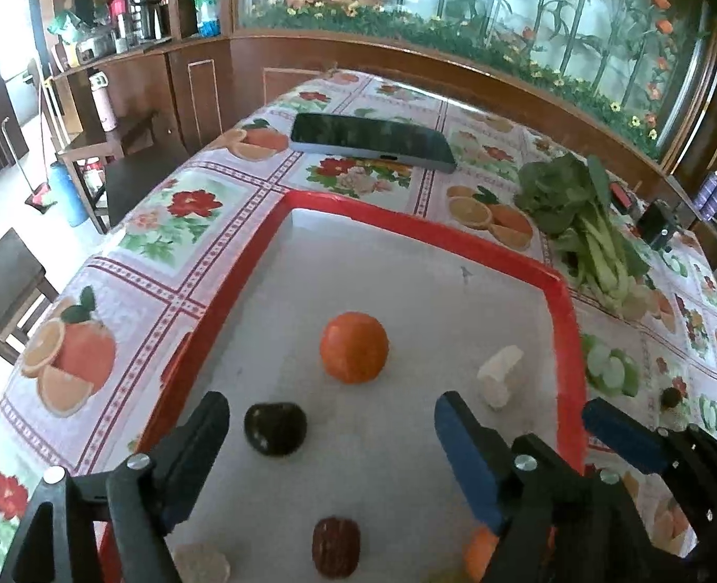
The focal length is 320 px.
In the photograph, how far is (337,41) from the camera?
85.0 cm

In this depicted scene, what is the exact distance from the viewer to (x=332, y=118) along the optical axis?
313 millimetres

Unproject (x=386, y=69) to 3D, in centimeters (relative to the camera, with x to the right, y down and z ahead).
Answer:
(11.3, -75.6, 91.3)

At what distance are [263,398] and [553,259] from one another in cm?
25.7

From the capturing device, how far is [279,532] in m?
0.111

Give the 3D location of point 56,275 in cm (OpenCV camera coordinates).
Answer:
(-134.2, -9.8, 97.1)

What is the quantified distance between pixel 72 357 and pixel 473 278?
0.864 ft

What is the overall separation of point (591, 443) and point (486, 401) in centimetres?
9.3

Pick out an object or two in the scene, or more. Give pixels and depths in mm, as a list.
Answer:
- round orange (354, 348): 144 mm
- red tray (565, 315): 182 mm

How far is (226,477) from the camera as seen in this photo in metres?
0.121

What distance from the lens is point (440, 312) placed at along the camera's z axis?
0.194 meters

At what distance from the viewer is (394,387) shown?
0.162m

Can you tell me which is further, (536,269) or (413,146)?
(413,146)

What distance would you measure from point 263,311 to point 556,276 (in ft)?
0.630

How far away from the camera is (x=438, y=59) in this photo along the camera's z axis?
2.752ft

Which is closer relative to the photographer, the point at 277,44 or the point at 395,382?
the point at 395,382

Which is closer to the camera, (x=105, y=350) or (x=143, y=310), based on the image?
(x=105, y=350)

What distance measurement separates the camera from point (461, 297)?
204mm
